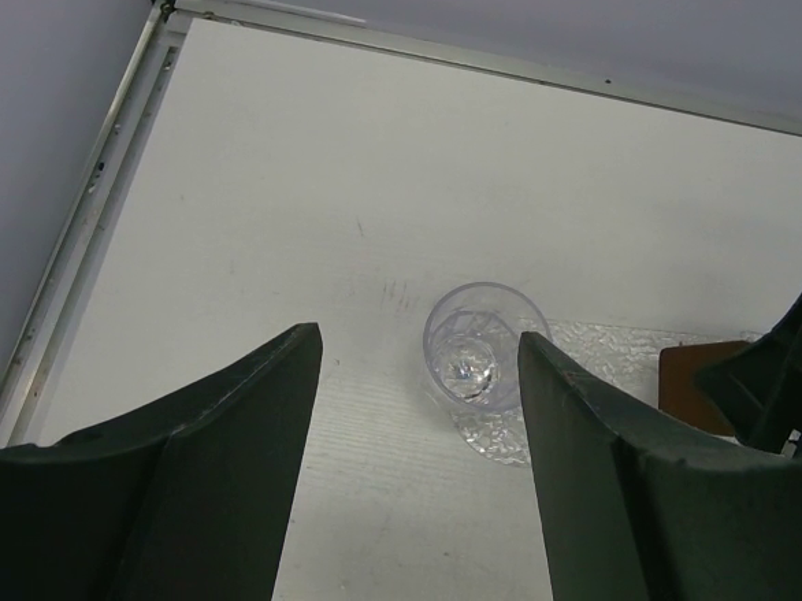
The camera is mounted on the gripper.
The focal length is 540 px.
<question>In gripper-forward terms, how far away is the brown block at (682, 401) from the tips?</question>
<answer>~9.4 centimetres</answer>
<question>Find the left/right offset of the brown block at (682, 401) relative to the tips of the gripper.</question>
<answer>right 17.9 centimetres</answer>
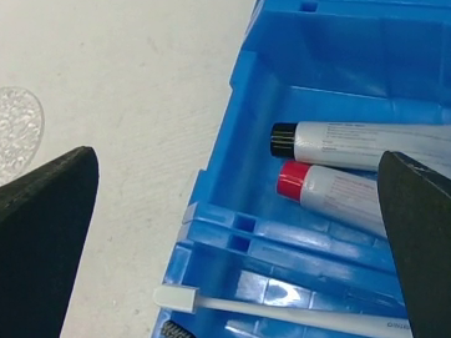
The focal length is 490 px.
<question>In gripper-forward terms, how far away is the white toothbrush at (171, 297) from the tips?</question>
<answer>~1.9 centimetres</answer>
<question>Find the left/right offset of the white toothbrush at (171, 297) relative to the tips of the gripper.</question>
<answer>left 4.2 centimetres</answer>
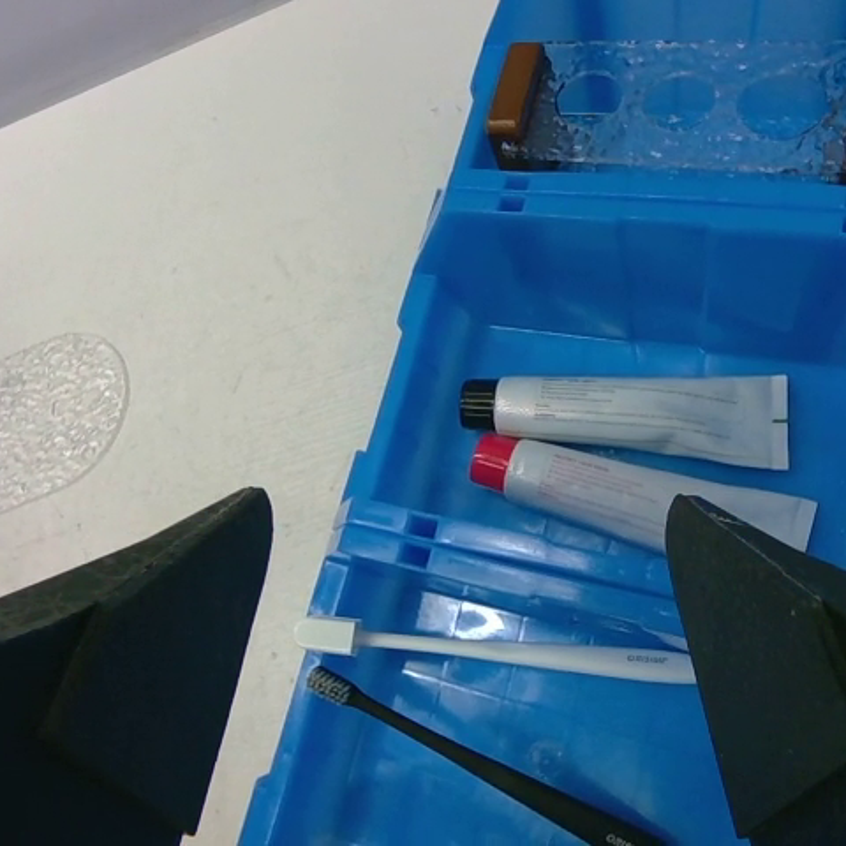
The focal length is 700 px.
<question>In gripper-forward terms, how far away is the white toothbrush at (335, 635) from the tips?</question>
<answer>~3.8 centimetres</answer>
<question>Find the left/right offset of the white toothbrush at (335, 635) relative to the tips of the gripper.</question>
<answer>left 5.8 centimetres</answer>
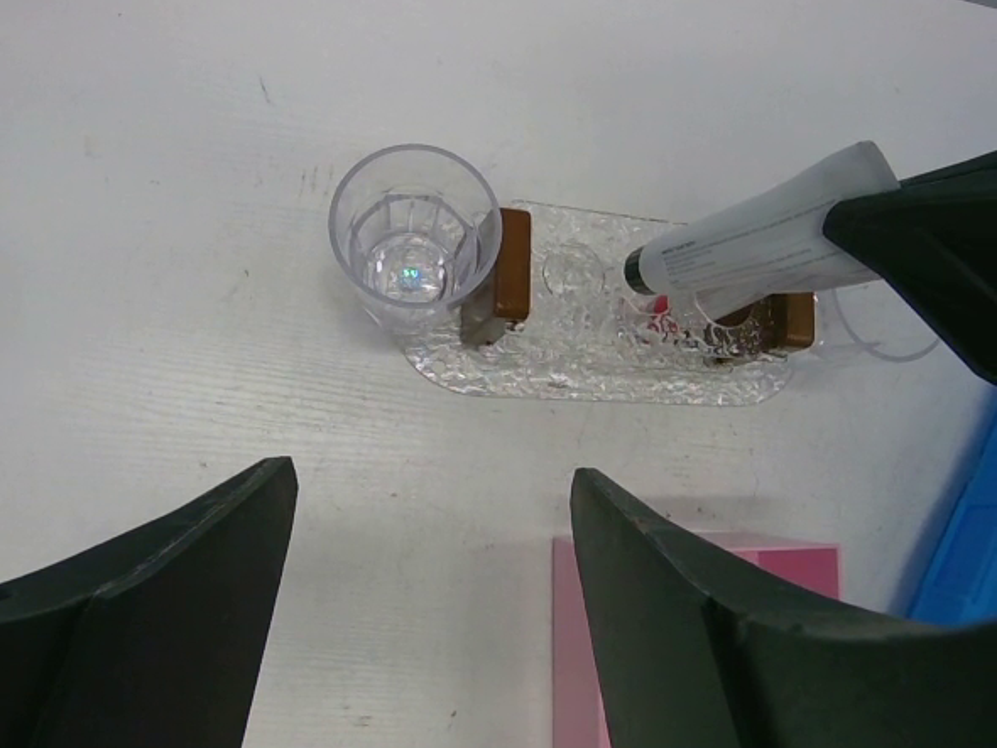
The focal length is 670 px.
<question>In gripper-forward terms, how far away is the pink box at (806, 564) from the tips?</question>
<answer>~9.7 centimetres</answer>
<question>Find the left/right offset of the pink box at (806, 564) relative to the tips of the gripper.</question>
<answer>right 21.6 centimetres</answer>
